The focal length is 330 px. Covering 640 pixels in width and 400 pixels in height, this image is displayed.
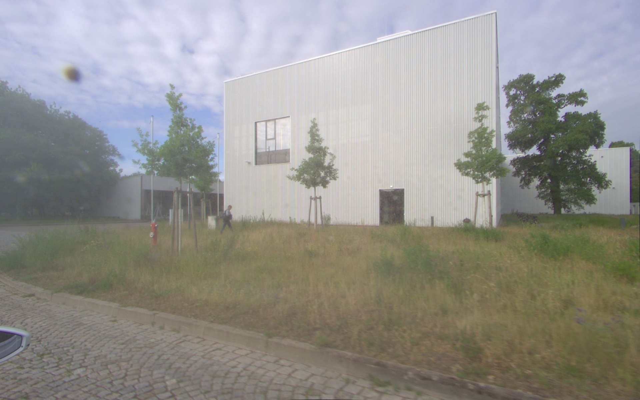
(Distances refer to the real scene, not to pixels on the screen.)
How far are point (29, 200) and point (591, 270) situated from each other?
5507cm

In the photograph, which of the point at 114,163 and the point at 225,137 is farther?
the point at 114,163

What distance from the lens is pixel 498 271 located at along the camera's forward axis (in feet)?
19.5

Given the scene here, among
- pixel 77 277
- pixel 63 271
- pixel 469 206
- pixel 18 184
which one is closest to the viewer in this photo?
pixel 77 277

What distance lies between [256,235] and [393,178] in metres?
14.1

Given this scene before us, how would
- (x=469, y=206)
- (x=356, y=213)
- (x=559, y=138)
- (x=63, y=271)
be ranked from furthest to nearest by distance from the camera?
(x=559, y=138) → (x=356, y=213) → (x=469, y=206) → (x=63, y=271)

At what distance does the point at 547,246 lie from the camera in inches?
326

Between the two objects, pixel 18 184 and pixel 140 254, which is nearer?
pixel 140 254

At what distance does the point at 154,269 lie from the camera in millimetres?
7643

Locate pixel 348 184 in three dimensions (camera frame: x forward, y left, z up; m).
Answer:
(27.48, -2.34, 1.76)

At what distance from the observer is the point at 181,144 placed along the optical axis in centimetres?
1018

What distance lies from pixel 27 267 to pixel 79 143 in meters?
37.0

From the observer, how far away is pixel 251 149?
107 ft

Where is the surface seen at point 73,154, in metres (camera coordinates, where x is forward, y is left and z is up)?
(36.59, 27.64, 5.57)

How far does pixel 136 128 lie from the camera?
923 centimetres

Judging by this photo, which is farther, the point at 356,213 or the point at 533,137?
the point at 533,137

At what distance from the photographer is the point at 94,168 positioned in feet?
134

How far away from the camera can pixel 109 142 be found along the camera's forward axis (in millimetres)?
49271

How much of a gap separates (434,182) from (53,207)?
163ft

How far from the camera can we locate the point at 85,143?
124 ft

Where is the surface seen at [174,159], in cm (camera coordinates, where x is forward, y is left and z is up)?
(990, 442, 136)

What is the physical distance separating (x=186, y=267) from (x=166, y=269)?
1.17 m

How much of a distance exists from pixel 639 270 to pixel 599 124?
5786 cm
